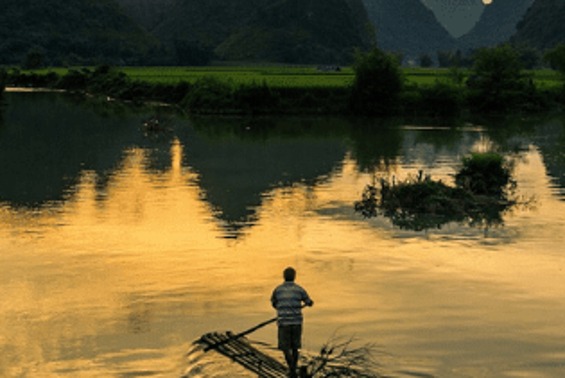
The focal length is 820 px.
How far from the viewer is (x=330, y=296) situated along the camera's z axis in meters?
17.4

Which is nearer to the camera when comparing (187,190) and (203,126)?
(187,190)

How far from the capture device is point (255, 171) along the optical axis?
3786 centimetres

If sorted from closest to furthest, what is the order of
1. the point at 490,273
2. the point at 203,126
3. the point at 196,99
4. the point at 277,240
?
the point at 490,273 → the point at 277,240 → the point at 203,126 → the point at 196,99

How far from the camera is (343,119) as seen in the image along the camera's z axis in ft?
220

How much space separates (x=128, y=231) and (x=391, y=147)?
26.0 meters

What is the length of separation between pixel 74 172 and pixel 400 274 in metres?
22.4

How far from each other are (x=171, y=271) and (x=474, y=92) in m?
60.2

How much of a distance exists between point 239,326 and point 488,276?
6519 millimetres

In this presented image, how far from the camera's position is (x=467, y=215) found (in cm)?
2669

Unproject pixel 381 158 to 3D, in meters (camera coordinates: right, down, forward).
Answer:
(5.19, -1.61, 42.97)

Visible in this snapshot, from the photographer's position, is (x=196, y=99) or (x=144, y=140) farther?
(x=196, y=99)

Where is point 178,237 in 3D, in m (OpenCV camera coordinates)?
(-2.93, 1.35, 23.86)

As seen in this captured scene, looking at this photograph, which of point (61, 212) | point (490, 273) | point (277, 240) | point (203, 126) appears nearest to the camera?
point (490, 273)

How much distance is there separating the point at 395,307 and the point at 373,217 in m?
10.3

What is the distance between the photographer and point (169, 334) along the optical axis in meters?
15.0

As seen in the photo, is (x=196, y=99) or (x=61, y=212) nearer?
(x=61, y=212)

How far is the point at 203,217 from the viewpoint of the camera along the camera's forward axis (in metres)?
26.8

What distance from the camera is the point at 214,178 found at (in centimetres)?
3580

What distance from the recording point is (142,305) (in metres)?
16.9

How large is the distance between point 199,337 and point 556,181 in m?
24.3

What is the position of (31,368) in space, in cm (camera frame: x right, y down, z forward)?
(-390, 278, 1343)

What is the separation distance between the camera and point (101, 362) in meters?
13.6
